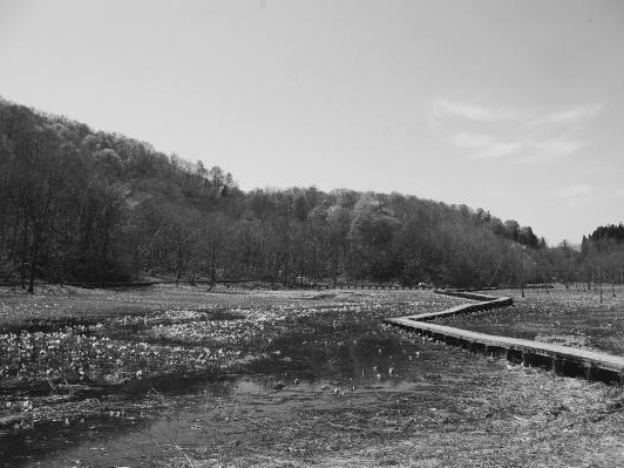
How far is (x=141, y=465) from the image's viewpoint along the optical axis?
947 centimetres

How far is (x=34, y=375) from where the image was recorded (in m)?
16.2

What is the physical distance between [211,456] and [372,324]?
29417mm

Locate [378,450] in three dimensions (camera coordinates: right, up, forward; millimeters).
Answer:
(1336, -4368, 10122)

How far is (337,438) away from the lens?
1121 cm

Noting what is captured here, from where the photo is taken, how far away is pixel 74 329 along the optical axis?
91.9 feet

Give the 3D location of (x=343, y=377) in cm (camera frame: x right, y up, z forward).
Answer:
(113, -520, 1830)

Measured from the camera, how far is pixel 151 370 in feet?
58.8

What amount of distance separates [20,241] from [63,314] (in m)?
47.4

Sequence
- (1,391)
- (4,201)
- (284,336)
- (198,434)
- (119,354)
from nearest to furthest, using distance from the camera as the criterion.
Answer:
(198,434)
(1,391)
(119,354)
(284,336)
(4,201)

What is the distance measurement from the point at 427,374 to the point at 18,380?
13.9 metres

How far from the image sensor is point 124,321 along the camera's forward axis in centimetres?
3266

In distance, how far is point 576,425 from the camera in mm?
11542

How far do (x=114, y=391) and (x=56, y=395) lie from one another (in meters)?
1.50

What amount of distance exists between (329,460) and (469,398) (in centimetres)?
734

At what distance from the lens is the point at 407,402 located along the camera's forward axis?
1474cm

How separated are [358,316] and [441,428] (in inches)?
1310

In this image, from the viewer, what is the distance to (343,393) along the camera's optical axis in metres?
15.7

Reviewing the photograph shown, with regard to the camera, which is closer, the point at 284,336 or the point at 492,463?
the point at 492,463

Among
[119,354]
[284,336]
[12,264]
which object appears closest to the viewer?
[119,354]

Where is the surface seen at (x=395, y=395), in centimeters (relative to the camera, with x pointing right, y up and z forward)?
(261, -502, 1559)

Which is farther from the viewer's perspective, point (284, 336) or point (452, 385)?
point (284, 336)

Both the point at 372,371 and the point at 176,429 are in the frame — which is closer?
the point at 176,429
